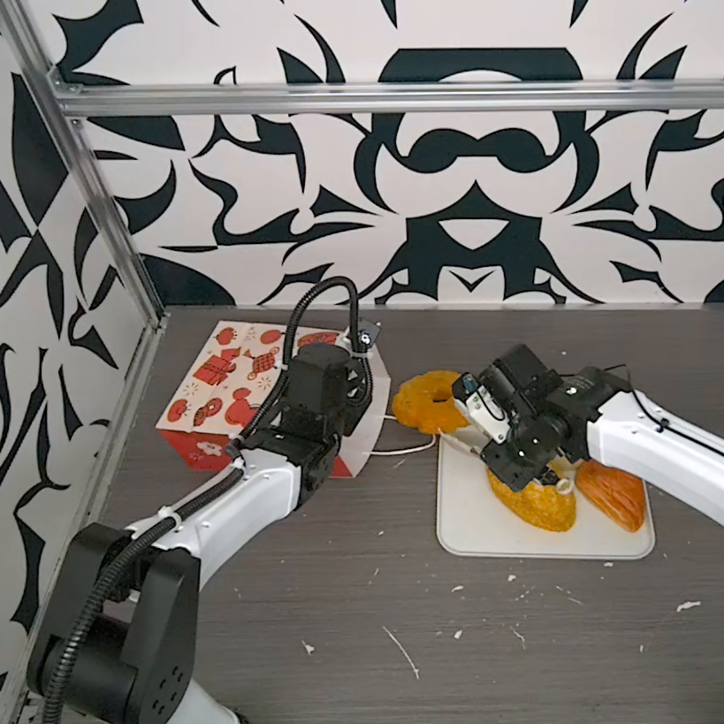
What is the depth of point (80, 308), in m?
1.051
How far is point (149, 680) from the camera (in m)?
0.453
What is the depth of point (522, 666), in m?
0.840
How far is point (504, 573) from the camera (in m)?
0.912
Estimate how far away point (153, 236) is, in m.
1.152
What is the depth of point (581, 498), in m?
0.983
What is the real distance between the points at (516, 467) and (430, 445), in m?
0.244
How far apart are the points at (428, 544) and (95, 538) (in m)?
0.534
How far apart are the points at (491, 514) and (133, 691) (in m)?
0.594
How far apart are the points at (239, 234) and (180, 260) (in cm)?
13.6
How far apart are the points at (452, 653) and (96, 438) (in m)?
0.686
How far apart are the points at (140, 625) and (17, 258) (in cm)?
66.9
